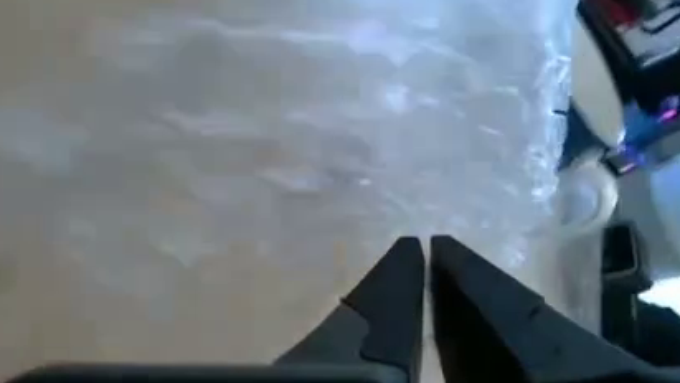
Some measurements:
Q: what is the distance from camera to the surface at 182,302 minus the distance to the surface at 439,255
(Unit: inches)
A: 3.6 inches more distance.
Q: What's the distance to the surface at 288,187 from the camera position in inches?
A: About 9.5 inches.
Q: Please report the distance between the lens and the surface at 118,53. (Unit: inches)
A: I'd estimate 7.9 inches.
